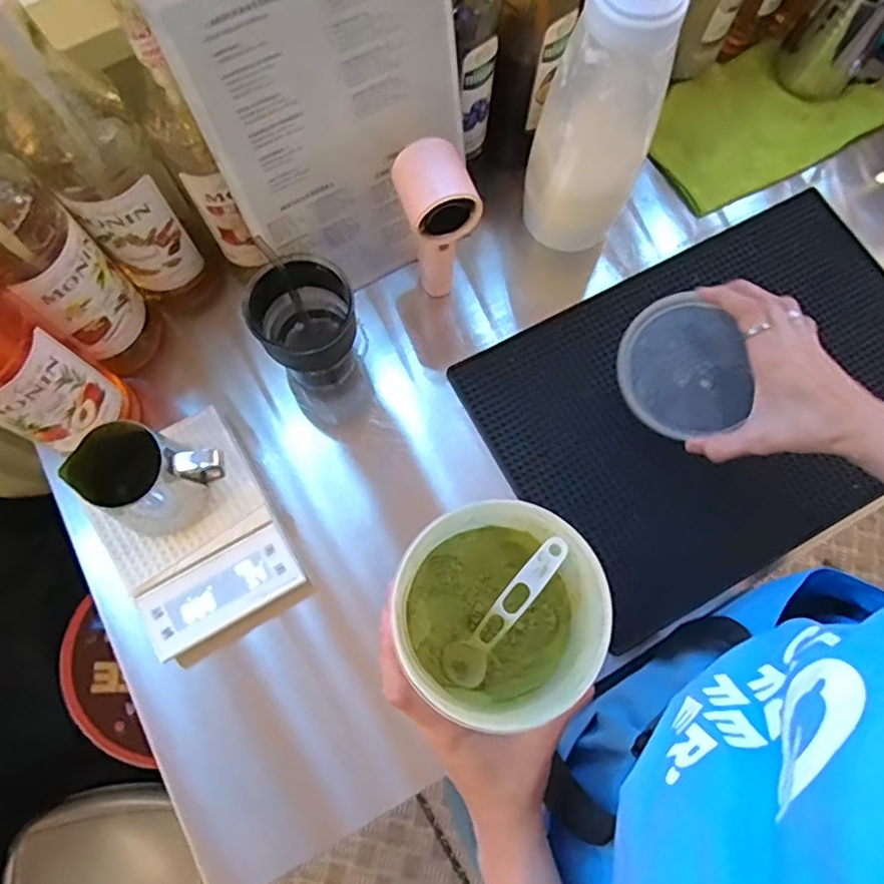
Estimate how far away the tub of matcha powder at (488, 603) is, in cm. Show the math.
Opposite edges: (501, 500), (501, 735)
Real size ≈ 15.7 cm
Apparent size = 735 − 500 = 235 px
Focal length ≈ 620 px
Depth = focal length × real size / apparent size = 620 × 15.7 / 235 = 41.4 cm
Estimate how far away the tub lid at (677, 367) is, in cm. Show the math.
Opposite edges: (684, 291), (684, 442)
Real size ≈ 13.1 cm
Apparent size = 442 − 291 = 151 px
Depth = focal length × real size / apparent size = 620 × 13.1 / 151 = 53.8 cm
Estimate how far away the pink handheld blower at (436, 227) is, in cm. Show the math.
Opposite edges: (407, 146), (449, 293)
Real size ≈ 13.5 cm
Apparent size = √((449 − 407)² + (293 − 146)²) = 153 px
Depth = focal length × real size / apparent size = 620 × 13.5 / 153 = 54.7 cm
